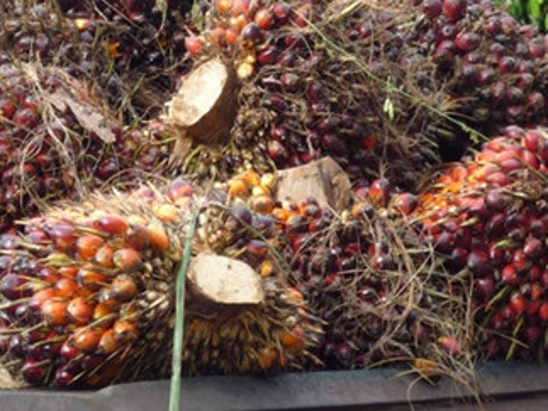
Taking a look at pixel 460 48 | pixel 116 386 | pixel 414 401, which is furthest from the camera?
pixel 460 48

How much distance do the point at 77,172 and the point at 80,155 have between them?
0.03m

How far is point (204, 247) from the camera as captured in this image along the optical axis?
5.87ft

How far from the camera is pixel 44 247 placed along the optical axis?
179cm

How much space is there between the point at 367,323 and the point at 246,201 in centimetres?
28

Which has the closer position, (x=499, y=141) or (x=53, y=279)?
(x=53, y=279)

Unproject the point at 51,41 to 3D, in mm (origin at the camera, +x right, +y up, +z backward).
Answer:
(-426, 314, -2358)

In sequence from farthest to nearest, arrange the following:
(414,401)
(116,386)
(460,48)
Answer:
1. (460,48)
2. (414,401)
3. (116,386)

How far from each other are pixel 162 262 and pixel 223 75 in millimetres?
520

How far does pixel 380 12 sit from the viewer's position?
237cm

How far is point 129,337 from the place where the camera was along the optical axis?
66.6 inches

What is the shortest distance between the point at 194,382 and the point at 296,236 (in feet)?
1.30

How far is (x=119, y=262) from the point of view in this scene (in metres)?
1.68

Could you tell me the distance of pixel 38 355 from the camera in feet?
5.78

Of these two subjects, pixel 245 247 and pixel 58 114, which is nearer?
pixel 245 247

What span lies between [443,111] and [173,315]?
0.84m

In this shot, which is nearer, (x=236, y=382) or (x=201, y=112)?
(x=236, y=382)

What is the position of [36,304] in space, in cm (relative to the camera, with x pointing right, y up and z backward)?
(-33, -14, -174)

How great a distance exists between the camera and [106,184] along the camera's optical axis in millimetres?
2116

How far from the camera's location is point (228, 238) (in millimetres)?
1802

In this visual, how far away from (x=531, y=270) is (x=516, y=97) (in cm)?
49

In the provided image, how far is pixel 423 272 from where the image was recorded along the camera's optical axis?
206cm

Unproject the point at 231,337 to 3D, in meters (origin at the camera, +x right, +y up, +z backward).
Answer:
(-0.06, -0.19, -1.78)
